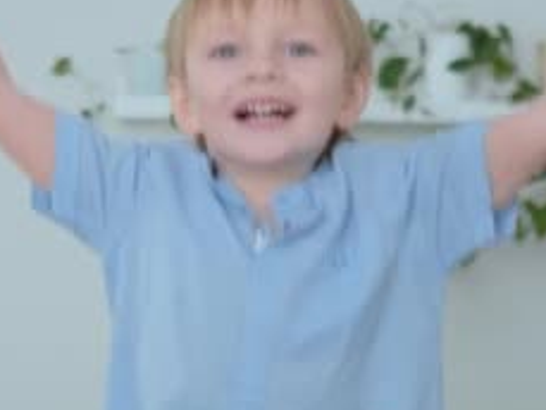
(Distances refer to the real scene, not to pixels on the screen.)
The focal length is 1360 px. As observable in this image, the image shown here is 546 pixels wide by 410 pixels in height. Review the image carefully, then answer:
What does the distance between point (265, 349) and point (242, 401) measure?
0.15 ft

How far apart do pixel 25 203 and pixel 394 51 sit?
706 millimetres

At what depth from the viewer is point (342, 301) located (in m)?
1.13

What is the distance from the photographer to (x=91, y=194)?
1.18 meters

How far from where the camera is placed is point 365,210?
118cm

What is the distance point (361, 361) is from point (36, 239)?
135 cm

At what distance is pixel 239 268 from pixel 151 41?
134 cm

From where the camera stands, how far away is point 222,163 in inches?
48.2

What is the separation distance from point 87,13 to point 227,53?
50.0 inches

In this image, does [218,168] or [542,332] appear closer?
[218,168]

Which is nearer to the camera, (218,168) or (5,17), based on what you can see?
(218,168)

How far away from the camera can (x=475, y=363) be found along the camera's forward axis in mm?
2406

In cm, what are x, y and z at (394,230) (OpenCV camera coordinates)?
(10, 2, 118)

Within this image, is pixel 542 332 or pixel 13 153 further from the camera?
pixel 542 332

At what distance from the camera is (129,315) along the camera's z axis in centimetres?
118

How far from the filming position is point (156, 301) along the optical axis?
114 cm

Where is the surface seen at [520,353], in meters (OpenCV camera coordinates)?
(0.43, 0.26, 2.41)

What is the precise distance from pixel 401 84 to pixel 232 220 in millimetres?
1200

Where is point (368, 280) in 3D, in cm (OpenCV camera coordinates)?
(8, 6, 114)

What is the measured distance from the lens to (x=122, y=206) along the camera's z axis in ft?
3.90

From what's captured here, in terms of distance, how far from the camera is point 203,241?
3.78ft
